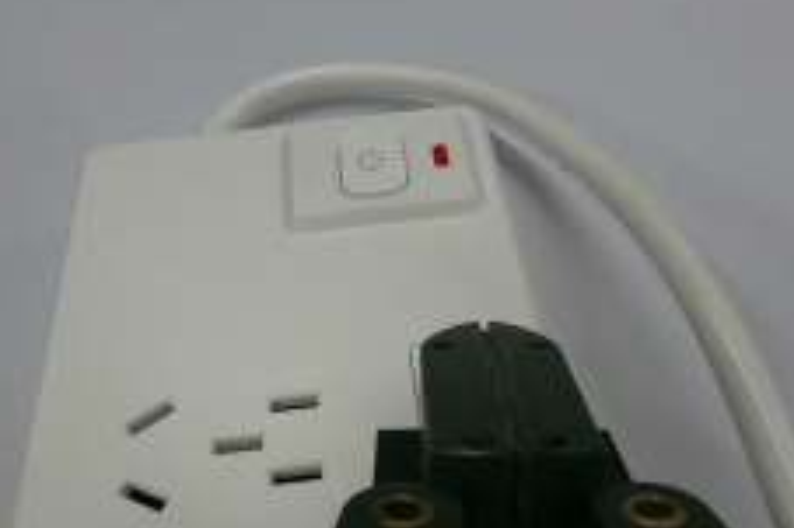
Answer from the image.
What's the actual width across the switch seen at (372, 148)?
12 mm.
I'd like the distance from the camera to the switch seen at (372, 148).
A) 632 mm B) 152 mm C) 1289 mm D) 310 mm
B) 152 mm
